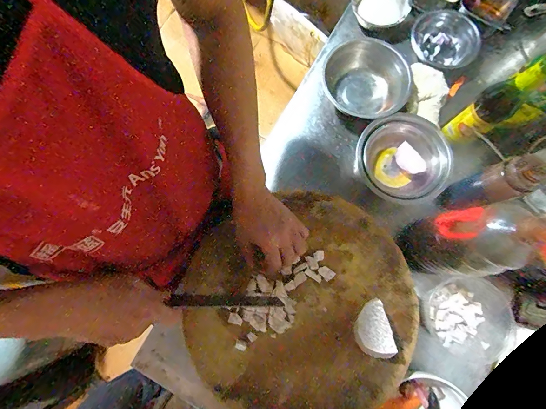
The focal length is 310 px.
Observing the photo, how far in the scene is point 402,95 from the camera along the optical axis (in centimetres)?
65.9

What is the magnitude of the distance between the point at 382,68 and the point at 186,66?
0.469m

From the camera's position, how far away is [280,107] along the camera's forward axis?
1714 millimetres

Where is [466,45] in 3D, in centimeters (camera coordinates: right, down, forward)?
(43.8, -36.1, 69.2)

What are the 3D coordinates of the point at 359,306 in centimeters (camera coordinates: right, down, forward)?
(14.5, 17.2, 51.4)

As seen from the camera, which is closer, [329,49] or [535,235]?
[535,235]

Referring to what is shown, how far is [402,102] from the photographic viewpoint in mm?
663

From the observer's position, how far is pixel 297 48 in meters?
1.637

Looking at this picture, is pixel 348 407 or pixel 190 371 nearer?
pixel 348 407

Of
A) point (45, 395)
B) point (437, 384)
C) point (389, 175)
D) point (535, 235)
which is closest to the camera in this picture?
point (535, 235)

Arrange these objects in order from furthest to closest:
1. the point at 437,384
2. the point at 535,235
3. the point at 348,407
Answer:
the point at 437,384, the point at 348,407, the point at 535,235

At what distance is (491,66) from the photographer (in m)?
0.766

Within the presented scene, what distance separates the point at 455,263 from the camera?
18.94 inches

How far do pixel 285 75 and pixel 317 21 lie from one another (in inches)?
12.69

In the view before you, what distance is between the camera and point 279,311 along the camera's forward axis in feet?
1.664

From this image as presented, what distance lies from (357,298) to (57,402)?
4.204 ft

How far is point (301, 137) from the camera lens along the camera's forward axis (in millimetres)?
680

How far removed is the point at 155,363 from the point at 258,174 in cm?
42.8

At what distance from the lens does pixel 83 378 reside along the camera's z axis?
50.91 inches

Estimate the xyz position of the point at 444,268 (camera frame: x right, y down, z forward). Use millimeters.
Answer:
(290, 108, 515)

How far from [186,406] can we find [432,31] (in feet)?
5.293

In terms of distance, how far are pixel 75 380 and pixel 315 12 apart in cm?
195.9

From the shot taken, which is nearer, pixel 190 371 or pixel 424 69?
pixel 190 371
